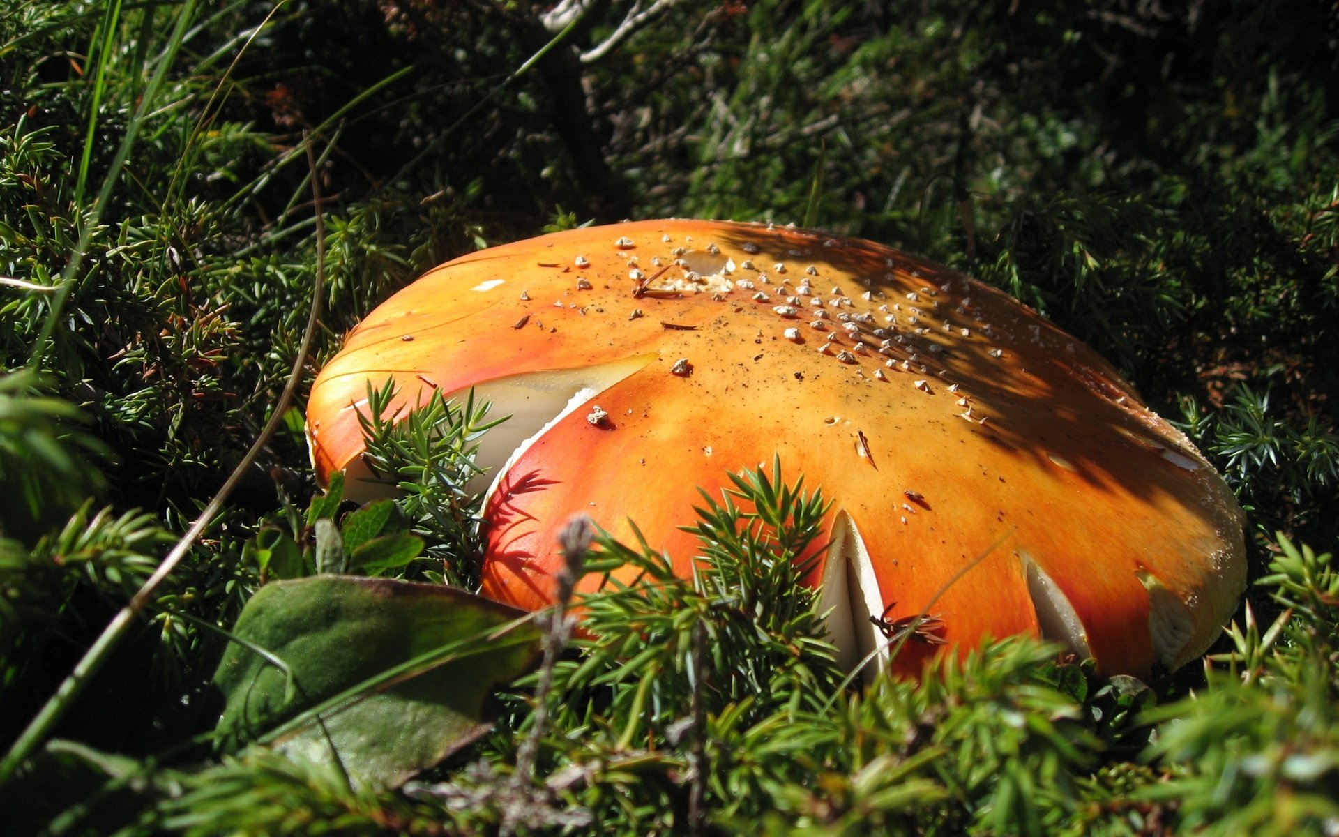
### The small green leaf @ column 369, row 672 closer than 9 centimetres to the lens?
No.

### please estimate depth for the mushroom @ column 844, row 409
Approximately 23.9 centimetres.

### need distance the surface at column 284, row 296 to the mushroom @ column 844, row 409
Approximately 14.7 centimetres.

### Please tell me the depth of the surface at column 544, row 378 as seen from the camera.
Approximately 24.4 centimetres.

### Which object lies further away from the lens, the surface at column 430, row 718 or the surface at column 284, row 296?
The surface at column 284, row 296.

